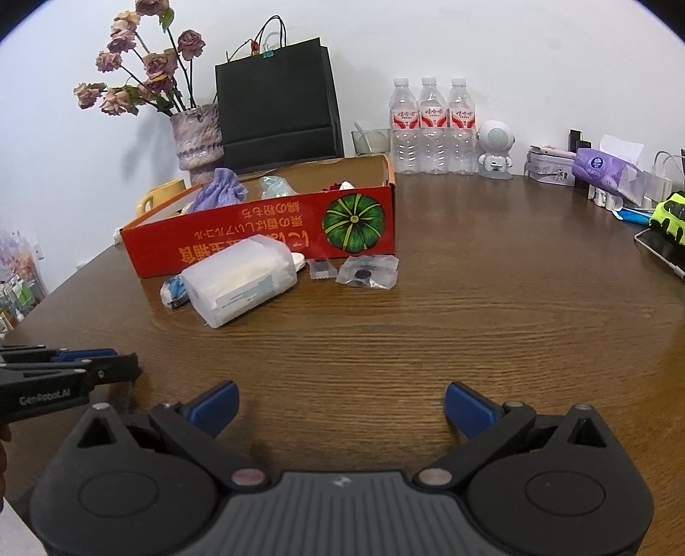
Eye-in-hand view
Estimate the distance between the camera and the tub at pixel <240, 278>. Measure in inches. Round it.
The tub at pixel <240, 278> sits about 9 in away.
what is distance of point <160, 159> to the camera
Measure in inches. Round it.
I'd estimate 30 in.
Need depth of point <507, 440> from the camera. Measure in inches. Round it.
3 in.
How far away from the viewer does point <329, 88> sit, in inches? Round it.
It's roughly 21 in from the lens.
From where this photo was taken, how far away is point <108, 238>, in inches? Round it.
About 37 in from the camera.
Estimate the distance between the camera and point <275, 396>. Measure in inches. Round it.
Maybe 7 in.
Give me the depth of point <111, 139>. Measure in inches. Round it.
Roughly 29 in from the viewpoint.
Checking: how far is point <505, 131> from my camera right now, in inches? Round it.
Close to 21 in.
